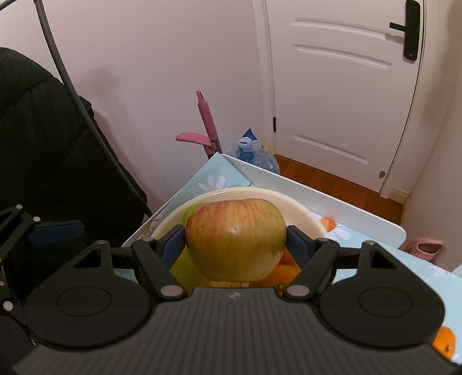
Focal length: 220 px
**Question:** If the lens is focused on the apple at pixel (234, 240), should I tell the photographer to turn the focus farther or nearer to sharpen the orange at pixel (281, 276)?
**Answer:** farther

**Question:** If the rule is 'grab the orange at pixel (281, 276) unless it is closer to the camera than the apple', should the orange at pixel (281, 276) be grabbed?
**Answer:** yes

